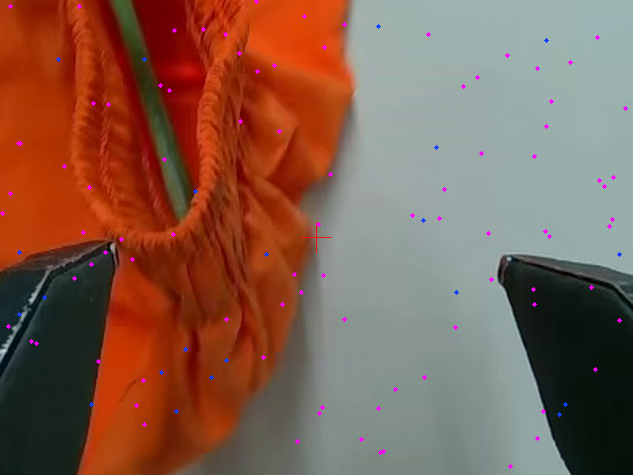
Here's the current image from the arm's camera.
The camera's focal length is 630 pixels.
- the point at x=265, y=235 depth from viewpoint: 160 mm
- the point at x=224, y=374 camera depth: 146 mm
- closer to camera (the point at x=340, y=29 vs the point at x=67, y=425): the point at x=67, y=425
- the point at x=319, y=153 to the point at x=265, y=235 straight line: 45 mm
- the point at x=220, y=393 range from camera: 147 mm
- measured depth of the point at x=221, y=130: 134 mm
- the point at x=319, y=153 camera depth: 194 mm
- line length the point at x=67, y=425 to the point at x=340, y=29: 178 mm
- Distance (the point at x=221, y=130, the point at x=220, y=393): 62 mm
